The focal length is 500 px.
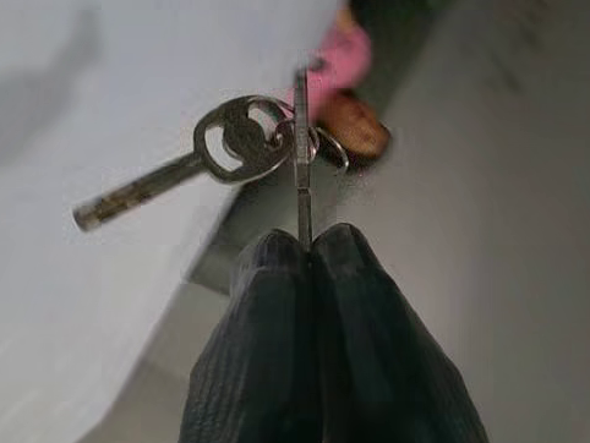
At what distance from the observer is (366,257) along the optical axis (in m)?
0.080

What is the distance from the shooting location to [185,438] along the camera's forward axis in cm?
6.1

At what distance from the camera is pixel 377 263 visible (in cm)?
8.1

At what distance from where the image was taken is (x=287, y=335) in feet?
0.222

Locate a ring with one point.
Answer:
(328, 151)

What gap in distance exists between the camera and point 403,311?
0.072m

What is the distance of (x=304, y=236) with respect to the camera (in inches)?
3.79
